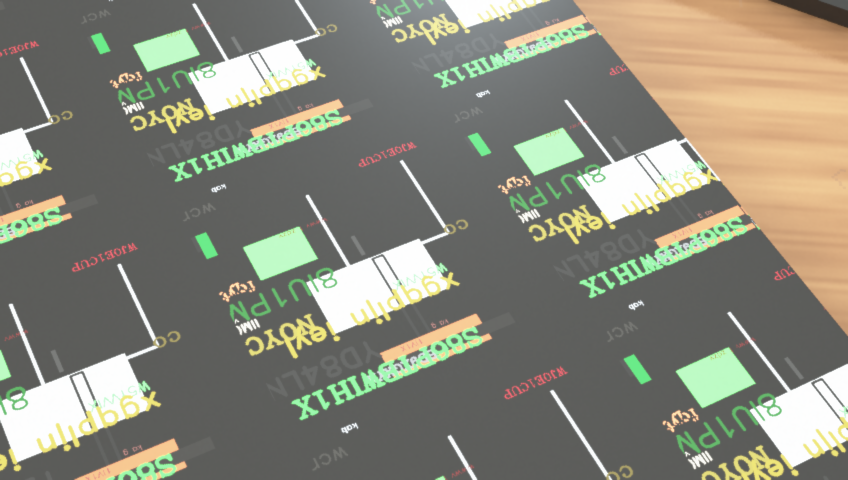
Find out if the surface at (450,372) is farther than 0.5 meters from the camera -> No
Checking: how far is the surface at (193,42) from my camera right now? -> Approximately 0.309 meters
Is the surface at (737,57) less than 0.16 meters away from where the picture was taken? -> No
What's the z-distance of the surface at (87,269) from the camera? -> Approximately 0.270 meters
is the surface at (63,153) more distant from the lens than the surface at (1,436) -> Yes
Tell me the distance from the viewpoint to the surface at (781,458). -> Approximately 0.252 meters
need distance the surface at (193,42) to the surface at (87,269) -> Approximately 0.065 meters
